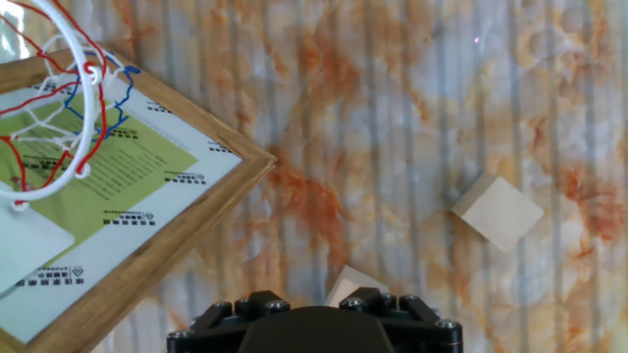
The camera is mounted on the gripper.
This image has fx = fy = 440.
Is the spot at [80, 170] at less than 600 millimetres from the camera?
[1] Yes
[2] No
1
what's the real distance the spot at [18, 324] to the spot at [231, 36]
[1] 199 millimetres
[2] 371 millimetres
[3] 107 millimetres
2
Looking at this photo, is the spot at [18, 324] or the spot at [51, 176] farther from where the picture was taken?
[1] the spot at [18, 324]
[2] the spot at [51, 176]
2
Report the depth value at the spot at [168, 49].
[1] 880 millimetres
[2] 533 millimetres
2
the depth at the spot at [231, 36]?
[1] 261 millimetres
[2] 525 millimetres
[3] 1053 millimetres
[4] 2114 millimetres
2
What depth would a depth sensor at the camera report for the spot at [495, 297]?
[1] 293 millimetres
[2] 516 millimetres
2
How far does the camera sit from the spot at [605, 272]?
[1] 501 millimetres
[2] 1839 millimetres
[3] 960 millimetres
1
